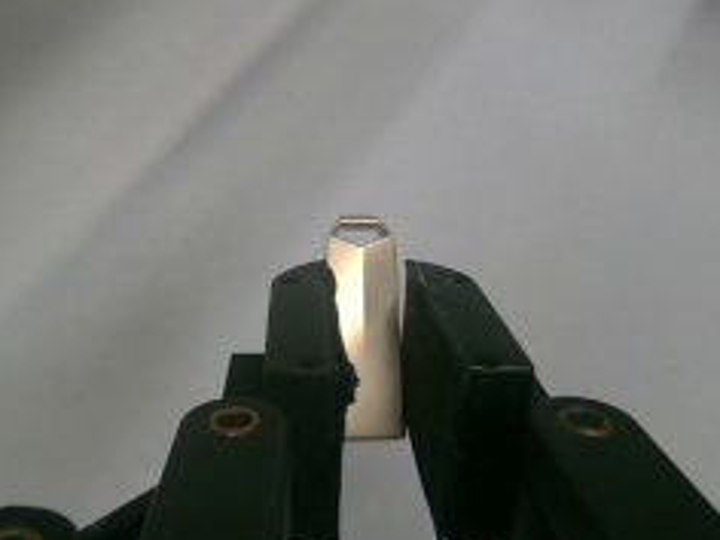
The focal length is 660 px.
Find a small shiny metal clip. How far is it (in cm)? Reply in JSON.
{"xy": [358, 248], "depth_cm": 9.7}
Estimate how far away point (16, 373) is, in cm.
14.4
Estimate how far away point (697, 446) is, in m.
0.172
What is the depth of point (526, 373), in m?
0.076
